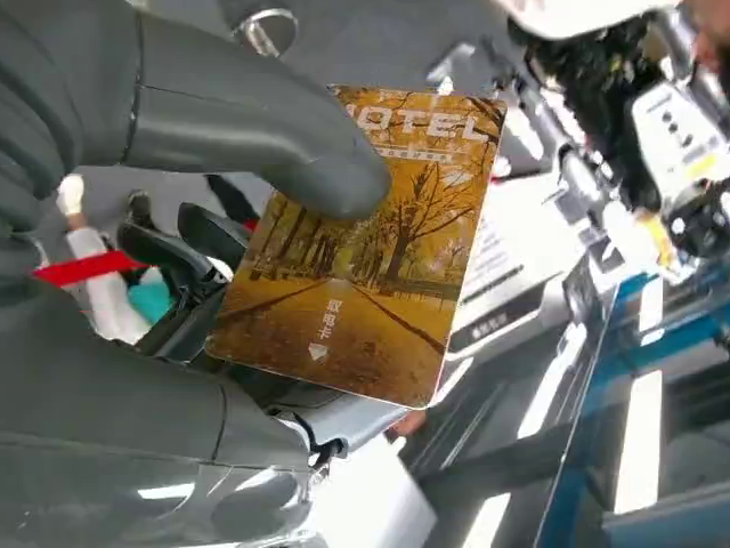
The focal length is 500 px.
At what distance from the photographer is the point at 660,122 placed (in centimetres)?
159.9

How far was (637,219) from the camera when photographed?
174.1 centimetres

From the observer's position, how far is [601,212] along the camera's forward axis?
167.2 centimetres

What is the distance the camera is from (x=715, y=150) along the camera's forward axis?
62.40 inches

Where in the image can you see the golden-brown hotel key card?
(364, 246)

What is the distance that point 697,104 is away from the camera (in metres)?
1.62

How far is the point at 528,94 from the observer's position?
5.583 feet

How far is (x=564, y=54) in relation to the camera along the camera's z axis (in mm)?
1721

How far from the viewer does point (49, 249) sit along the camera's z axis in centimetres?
230.4
